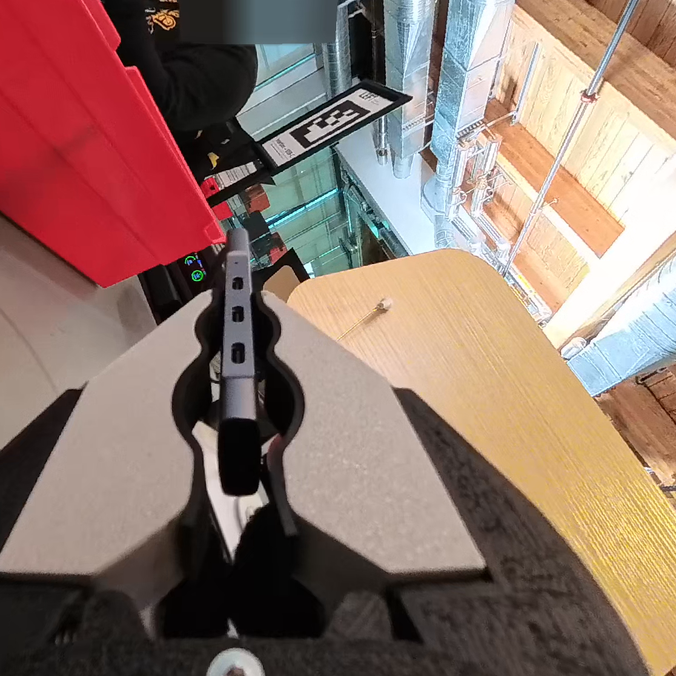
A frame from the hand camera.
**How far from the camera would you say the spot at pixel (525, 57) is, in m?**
4.313 metres.

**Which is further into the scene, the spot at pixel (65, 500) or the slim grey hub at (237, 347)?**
The slim grey hub at (237, 347).

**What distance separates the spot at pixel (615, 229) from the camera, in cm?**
438.5 centimetres.

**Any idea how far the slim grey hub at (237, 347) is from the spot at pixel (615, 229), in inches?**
190.6 inches.

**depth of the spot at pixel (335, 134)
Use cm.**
102.1 centimetres.

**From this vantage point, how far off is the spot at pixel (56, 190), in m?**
0.246 metres.

